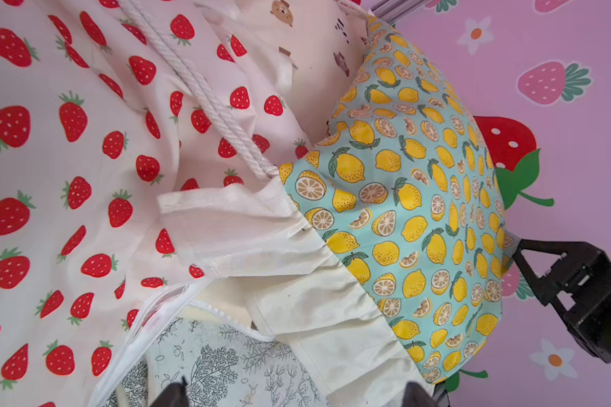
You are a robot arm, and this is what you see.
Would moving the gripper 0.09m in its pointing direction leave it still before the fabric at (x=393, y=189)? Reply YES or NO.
YES.
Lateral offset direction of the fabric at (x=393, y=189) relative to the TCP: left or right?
right
